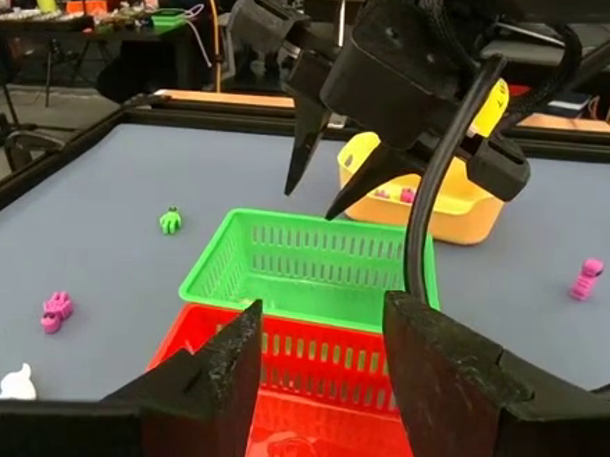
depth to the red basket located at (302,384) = 0.269 meters
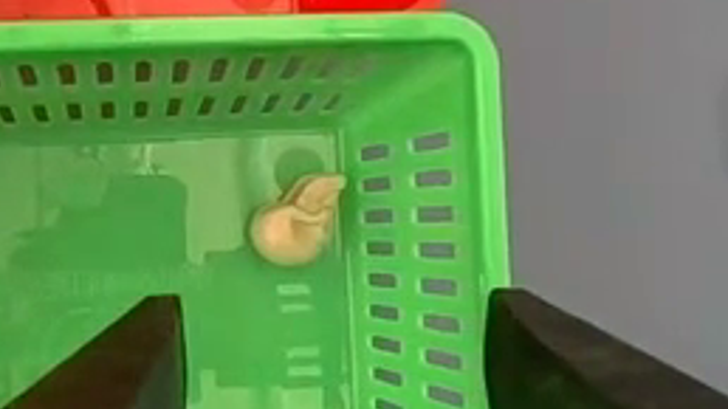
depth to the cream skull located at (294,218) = 0.200 meters
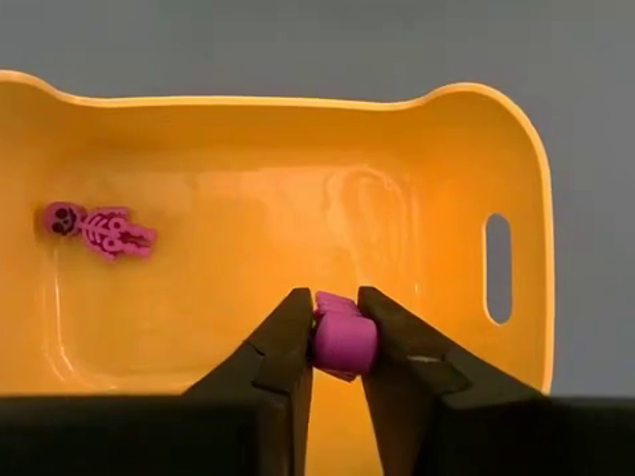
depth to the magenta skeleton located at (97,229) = 0.134 meters
